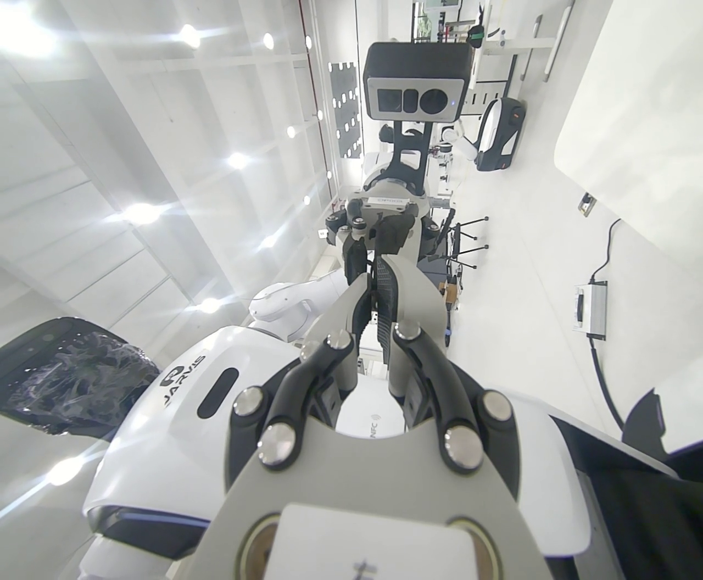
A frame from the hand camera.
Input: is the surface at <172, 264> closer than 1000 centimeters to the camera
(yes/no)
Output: yes
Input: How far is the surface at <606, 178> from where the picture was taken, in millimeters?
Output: 363 millimeters
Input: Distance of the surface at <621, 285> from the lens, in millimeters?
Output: 1129 millimeters
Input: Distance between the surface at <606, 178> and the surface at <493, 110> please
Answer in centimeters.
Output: 278.6 centimeters
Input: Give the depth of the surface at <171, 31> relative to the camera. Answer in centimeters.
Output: 371.5 centimeters
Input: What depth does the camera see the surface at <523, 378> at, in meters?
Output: 1.930 meters
